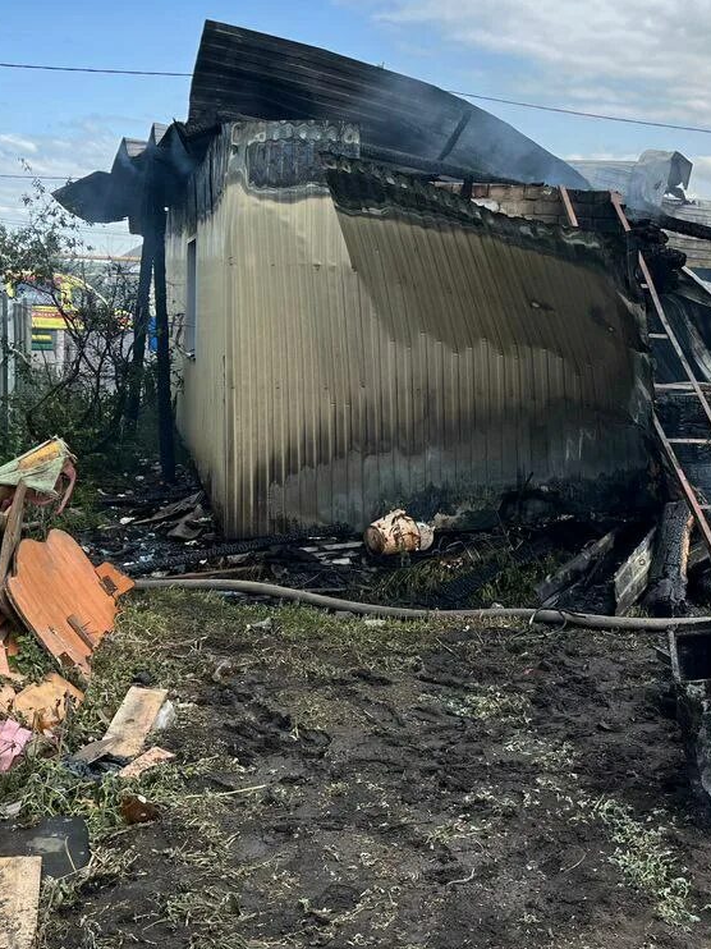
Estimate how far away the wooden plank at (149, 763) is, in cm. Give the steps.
Endpoints: (118, 776), (168, 750)
Real size ~ 24.1 cm
Size in the image = sqrt((168 - 118)**2 + (776 - 750)**2) = 56 px
Focal length ~ 1010 px
Distance = focal length * real size / size in the image = 1010 * 24.1 / 56 = 434.7 cm
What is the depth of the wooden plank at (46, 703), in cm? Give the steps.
Endpoints: (67, 680), (25, 725)
Real size ~ 28.7 cm
Size in the image = sqrt((67 - 25)**2 + (725 - 680)**2) = 62 px
Distance = focal length * real size / size in the image = 1010 * 28.7 / 62 = 467.5 cm
